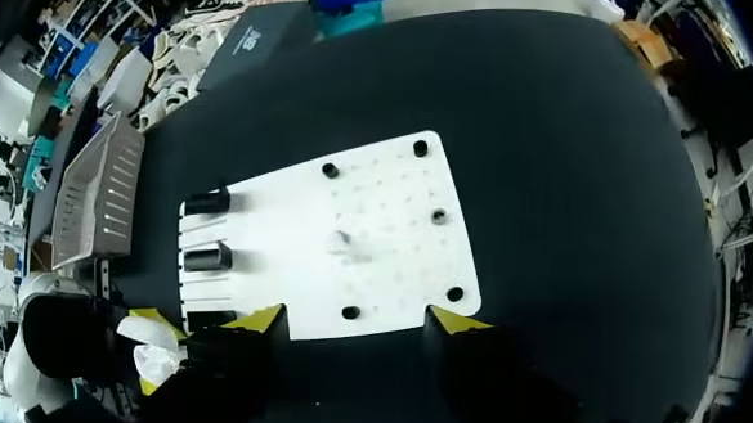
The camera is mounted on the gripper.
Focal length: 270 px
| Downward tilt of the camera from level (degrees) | 72 |
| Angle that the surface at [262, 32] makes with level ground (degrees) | 7 |
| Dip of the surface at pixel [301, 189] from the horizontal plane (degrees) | 0 |
